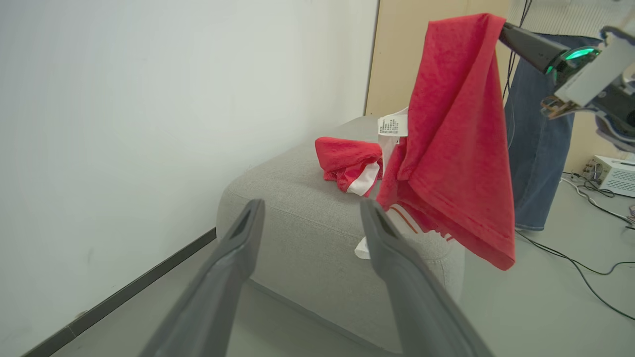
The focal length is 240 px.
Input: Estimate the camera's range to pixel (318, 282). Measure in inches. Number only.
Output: 19.1
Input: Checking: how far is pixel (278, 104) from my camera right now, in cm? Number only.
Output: 107.8
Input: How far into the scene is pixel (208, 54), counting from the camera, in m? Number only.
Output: 0.698
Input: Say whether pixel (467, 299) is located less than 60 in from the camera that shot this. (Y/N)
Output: Y.
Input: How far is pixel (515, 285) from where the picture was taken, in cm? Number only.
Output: 76.4
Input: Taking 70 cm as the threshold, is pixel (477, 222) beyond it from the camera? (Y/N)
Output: N.
